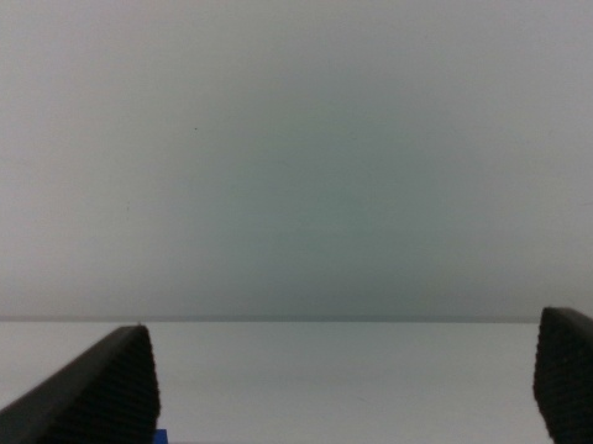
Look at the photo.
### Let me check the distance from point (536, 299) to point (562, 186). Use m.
~0.138 meters

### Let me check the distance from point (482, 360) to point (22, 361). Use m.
~0.448 meters

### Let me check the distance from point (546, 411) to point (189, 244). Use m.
~0.581 meters

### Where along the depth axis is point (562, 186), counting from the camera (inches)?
~24.4 inches

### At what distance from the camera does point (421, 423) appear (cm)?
~45.3 centimeters

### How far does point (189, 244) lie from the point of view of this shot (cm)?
~66.6 centimeters

